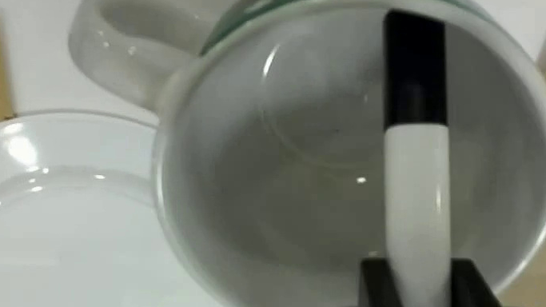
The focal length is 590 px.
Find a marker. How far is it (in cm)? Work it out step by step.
Pixel: (416, 185)
Opposite edges: (385, 203), (450, 202)
Apparent span = sqrt((450 - 385)^2 + (203 - 202)^2) = 65 px
Real span ≈ 1.7 cm
Distance from the camera = focal length * real span / apparent span = 590 * 1.7 / 65 = 15.4 cm
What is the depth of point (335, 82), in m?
0.221
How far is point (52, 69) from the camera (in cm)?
23.1
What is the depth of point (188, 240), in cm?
17.7
